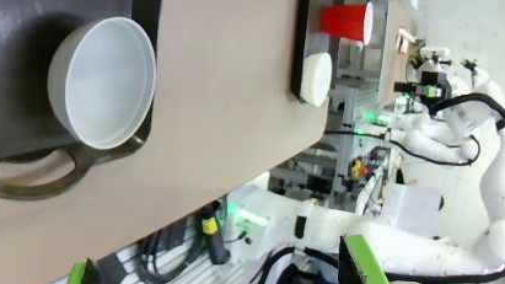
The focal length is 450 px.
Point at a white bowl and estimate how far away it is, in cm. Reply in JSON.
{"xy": [102, 67], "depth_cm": 40.9}
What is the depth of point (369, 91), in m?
2.578
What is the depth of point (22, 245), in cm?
36.9
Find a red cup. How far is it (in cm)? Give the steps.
Position in the image: (348, 22)
Endpoints: (347, 5), (347, 38)
Apparent size = 38 - 5 = 33 px
Real size ≈ 7.6 cm
Depth = focal length · real size / apparent size = 450 · 7.6 / 33 = 103.6 cm
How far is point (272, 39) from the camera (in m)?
0.804
